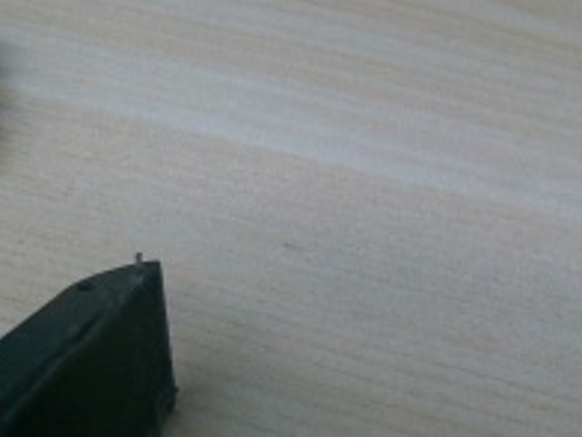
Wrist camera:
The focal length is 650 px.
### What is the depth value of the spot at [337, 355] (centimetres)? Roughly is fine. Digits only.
10

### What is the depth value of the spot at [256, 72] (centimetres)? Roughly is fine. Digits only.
14

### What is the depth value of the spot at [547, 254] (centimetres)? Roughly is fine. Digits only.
11

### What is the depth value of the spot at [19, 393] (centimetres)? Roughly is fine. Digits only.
6

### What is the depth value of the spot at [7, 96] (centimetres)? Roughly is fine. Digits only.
14

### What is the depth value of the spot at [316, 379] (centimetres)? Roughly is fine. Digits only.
10

